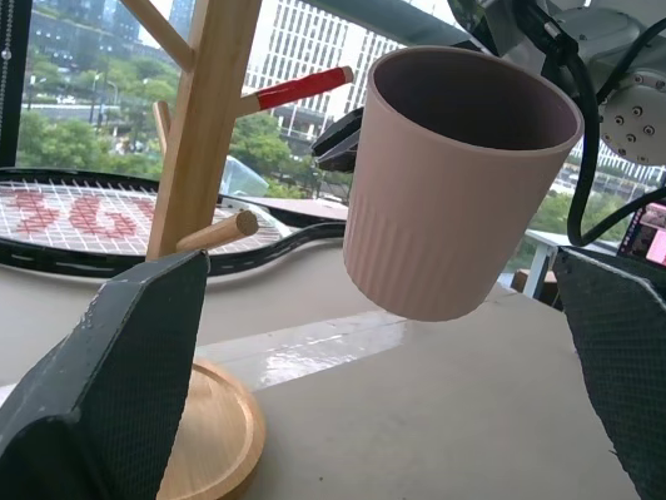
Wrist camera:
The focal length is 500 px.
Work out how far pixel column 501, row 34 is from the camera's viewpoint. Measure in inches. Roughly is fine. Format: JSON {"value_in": 10}
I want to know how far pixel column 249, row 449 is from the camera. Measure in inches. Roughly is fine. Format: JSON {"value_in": 10}
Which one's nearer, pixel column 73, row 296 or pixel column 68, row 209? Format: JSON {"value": "pixel column 73, row 296"}
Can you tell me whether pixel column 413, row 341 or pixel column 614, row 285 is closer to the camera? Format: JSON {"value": "pixel column 614, row 285"}
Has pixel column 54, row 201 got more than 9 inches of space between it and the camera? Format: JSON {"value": true}
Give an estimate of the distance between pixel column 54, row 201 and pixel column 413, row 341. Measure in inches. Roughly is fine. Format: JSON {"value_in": 15}
